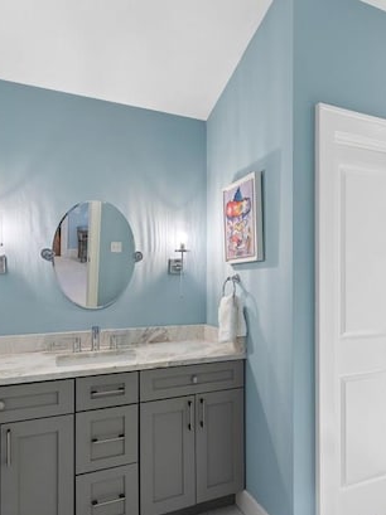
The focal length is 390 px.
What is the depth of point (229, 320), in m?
2.240
